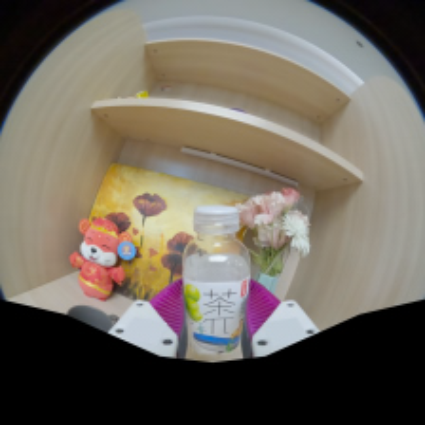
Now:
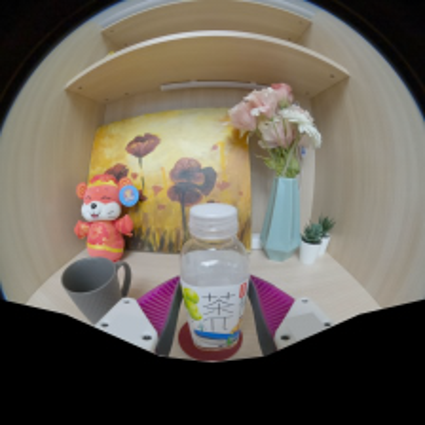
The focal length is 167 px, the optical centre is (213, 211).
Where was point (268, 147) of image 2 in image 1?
[260, 245]
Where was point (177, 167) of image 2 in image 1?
[175, 239]
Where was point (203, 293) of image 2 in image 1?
moved
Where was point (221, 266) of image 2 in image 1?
moved
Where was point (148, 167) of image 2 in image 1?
[150, 229]
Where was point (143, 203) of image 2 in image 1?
[137, 260]
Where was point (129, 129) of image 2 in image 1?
[141, 182]
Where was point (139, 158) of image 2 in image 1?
[143, 216]
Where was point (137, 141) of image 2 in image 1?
[145, 198]
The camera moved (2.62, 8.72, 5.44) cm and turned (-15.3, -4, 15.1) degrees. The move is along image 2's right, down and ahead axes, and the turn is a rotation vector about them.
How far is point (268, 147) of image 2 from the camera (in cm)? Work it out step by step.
In image 1: (260, 245)
Lens distortion: too large to triangulate
Depth by eye ~ 34.1 cm
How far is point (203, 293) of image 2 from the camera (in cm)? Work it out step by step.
In image 1: it moved, so can't triangulate
Depth by eye ~ 11.8 cm
